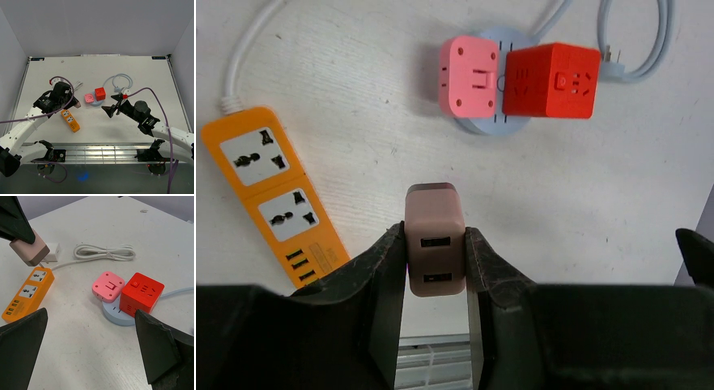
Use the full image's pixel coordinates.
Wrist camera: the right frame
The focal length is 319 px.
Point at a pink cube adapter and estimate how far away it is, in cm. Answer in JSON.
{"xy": [470, 77], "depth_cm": 26.7}
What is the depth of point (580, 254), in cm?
47.8
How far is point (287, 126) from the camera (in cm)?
25.7
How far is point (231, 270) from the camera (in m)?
0.265
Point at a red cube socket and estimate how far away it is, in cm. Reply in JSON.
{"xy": [552, 79], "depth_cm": 25.8}
